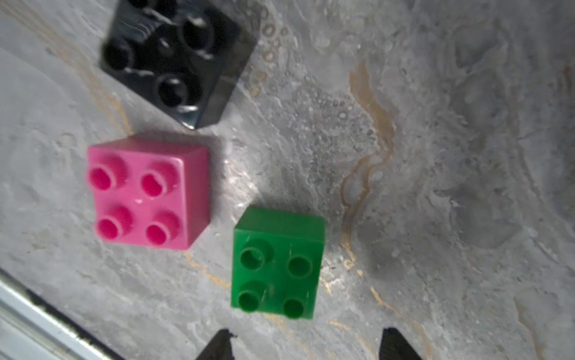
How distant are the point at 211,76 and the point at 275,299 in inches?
2.80

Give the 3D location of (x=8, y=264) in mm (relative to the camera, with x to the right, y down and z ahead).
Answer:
(-127, 37, 132)

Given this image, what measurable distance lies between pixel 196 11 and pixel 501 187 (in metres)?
0.119

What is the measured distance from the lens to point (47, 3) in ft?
0.327

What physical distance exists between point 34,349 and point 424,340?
19.4 cm

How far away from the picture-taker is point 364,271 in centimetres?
11.2

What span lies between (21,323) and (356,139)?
0.591 ft

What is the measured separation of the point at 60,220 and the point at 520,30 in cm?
18.8

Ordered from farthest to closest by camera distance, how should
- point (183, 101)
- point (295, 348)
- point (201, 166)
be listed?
point (295, 348), point (201, 166), point (183, 101)

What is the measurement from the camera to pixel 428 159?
9.7cm

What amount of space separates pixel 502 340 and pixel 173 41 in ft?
0.569

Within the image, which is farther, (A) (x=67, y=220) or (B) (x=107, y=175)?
(A) (x=67, y=220)

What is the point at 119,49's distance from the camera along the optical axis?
0.269 ft

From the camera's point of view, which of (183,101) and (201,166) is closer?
(183,101)

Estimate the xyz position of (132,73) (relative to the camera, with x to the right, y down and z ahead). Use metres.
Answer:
(-0.045, -0.029, 0.084)

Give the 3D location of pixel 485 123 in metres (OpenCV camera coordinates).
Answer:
(0.072, -0.019, 0.092)

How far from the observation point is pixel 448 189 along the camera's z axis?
3.90 inches

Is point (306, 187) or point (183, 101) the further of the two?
point (306, 187)

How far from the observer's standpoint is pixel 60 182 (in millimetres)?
117

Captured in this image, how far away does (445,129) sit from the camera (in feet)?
0.308

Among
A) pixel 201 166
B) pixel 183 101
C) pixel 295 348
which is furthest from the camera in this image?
pixel 295 348

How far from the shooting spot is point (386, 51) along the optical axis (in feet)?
0.295

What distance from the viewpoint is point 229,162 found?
106 millimetres
